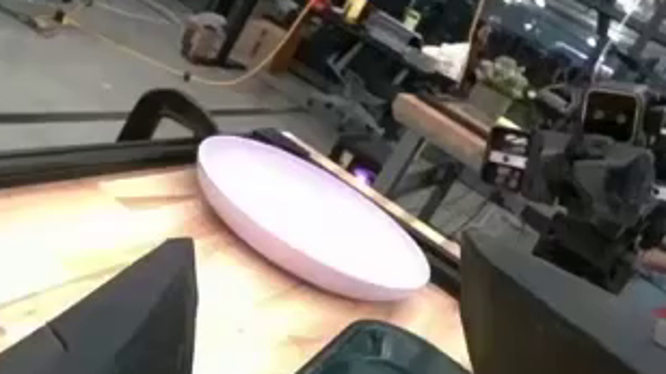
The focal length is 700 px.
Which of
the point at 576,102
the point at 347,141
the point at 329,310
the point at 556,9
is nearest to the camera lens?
the point at 329,310

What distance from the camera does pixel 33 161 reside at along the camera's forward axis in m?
0.492

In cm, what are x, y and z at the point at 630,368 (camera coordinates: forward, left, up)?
(6.9, -2.7, -1.7)

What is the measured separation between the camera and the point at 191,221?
0.583 m

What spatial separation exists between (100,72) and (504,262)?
3.671 meters

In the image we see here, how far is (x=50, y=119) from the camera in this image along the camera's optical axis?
2.714 m

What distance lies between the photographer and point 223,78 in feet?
14.585

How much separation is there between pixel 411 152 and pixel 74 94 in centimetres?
168.6

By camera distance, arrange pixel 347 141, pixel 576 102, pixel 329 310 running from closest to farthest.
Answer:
pixel 329 310 < pixel 576 102 < pixel 347 141

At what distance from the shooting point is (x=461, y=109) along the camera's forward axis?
2333mm

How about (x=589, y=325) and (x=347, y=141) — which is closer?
(x=589, y=325)

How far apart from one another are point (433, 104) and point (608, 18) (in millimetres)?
2856

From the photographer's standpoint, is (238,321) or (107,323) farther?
(238,321)

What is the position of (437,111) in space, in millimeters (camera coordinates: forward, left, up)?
(2141, -308, 230)

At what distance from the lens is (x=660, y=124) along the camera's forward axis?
629 mm

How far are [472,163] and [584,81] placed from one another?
4.692 feet

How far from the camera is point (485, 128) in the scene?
2220 mm

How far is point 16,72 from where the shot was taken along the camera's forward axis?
292.6 cm

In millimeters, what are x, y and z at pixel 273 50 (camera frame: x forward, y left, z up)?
(4761, 417, 939)

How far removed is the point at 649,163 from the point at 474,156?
4.855 ft

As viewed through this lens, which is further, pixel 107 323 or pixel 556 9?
pixel 556 9

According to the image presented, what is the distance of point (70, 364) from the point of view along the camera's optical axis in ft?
0.211
